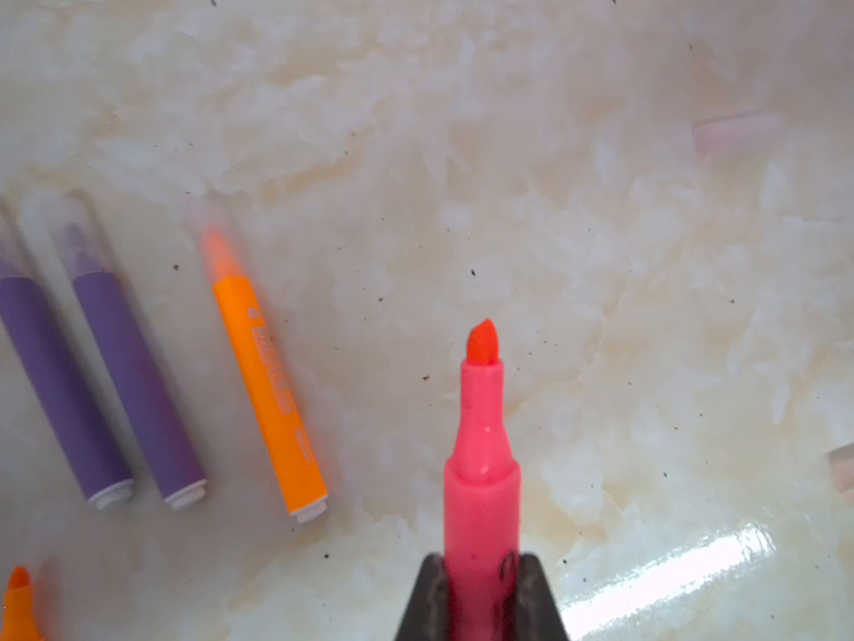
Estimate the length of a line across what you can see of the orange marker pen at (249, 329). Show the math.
Physical span ≈ 14.1 cm
Edges: (204, 197), (313, 517)
Apparent span = √((313 − 204)² + (517 − 197)²) = 338 px
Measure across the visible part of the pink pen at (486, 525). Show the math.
Physical span ≈ 1.3 cm
Edges: (445, 524), (519, 526)
Apparent span = √((519 − 445)² + (526 − 524)²) = 74 px
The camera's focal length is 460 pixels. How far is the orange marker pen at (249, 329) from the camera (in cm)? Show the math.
Depth = focal length × physical span / apparent span = 460 × 14.1 / 338 = 19.2 cm
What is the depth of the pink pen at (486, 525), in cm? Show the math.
Depth = focal length × physical span / apparent span = 460 × 1.3 / 74 = 8.1 cm
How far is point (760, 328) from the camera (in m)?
0.211
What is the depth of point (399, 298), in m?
0.206
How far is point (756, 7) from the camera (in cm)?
23.8
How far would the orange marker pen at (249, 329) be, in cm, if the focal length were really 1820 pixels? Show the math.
Depth = focal length × physical span / apparent span = 1820 × 14.1 / 338 = 75.9 cm
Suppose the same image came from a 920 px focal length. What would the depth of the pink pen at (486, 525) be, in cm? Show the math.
Depth = focal length × physical span / apparent span = 920 × 1.3 / 74 = 16.2 cm
